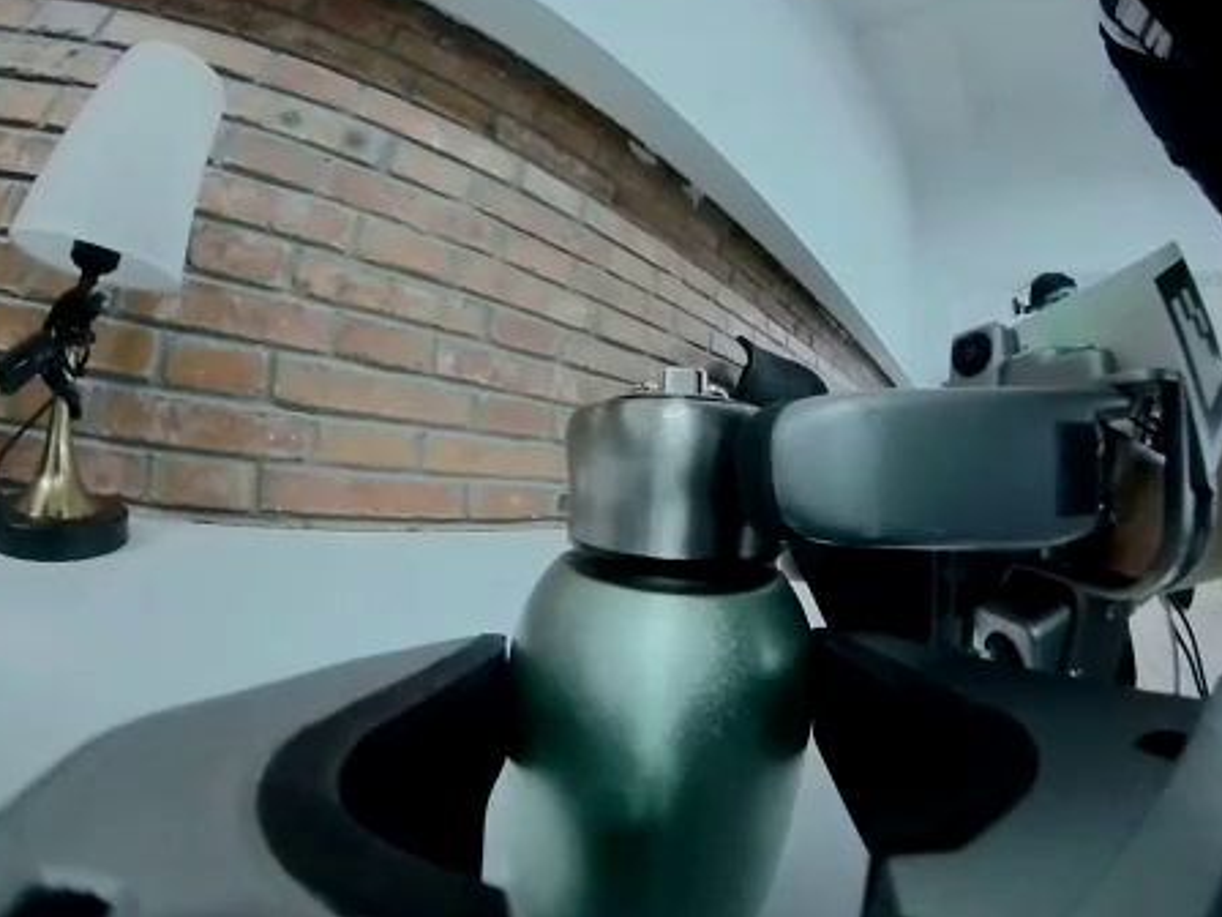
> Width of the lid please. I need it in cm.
Around 3.6cm.
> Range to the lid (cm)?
Around 8.0cm.
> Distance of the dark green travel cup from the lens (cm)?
Around 6.9cm.
